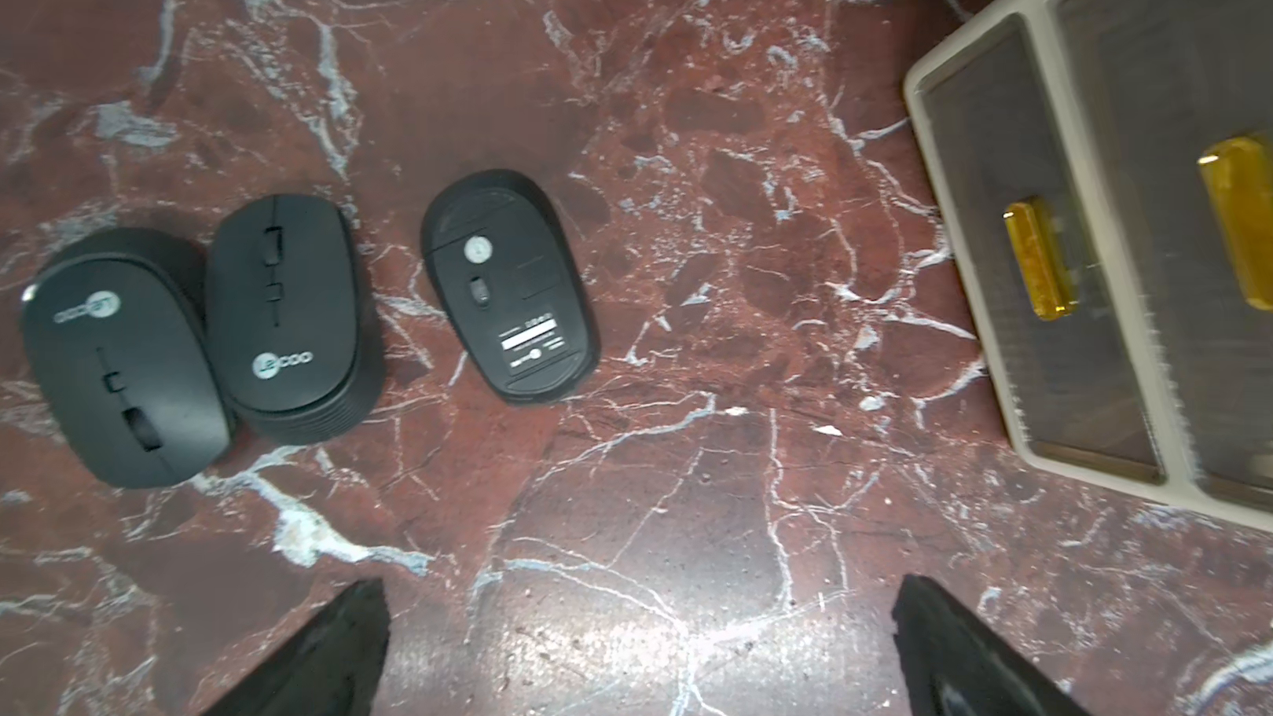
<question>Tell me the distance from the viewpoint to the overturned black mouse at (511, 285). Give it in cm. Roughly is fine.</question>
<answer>About 22 cm.</answer>
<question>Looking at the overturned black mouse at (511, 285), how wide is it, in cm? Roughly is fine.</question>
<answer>About 6 cm.</answer>
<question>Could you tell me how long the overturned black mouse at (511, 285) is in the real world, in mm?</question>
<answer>About 95 mm.</answer>
